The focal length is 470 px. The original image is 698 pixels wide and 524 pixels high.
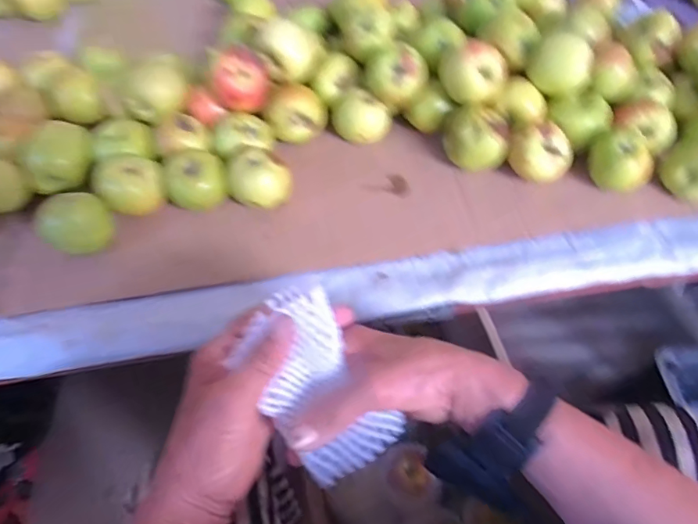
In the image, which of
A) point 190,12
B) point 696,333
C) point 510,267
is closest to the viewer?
point 510,267

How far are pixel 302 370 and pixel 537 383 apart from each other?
0.667 meters

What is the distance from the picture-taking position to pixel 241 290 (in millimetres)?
465

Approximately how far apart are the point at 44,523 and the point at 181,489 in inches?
26.99

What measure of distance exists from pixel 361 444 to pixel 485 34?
0.449 meters

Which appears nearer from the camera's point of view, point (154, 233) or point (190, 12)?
point (154, 233)

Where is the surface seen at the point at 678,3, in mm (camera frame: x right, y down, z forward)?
(507, -398, 691)

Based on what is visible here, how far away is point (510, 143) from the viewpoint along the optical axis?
0.494 m

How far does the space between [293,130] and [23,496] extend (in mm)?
699

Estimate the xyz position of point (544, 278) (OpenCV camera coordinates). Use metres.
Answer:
(0.193, 0.016, 0.452)

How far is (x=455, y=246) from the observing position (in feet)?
1.588

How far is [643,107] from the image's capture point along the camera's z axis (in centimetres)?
49.5

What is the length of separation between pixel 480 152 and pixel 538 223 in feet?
0.321

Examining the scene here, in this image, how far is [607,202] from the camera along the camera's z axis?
1.591ft

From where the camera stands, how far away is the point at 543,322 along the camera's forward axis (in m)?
0.841

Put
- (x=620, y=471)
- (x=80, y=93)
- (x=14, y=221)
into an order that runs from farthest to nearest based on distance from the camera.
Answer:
1. (x=80, y=93)
2. (x=14, y=221)
3. (x=620, y=471)

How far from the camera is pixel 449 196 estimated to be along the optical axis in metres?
0.520

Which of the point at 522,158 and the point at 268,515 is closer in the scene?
the point at 268,515

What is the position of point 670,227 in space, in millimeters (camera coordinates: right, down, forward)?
(348, -38, 486)

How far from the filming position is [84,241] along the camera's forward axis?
1.553ft

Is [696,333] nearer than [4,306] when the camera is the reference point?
No

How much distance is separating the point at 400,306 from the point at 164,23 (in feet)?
1.954

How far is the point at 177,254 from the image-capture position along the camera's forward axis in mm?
498
